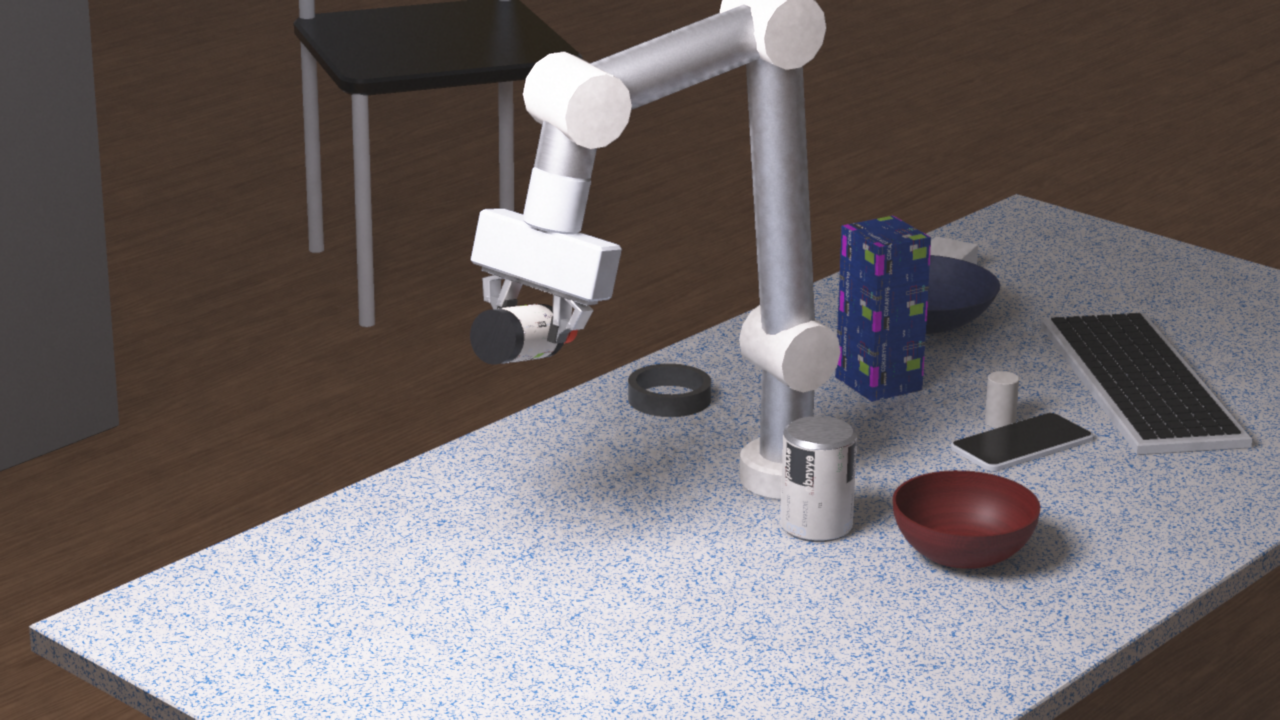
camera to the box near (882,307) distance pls 10 feet.
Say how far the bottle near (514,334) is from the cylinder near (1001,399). 2 feet.
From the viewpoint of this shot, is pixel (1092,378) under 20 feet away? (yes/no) Yes.
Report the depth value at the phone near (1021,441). 10 feet.
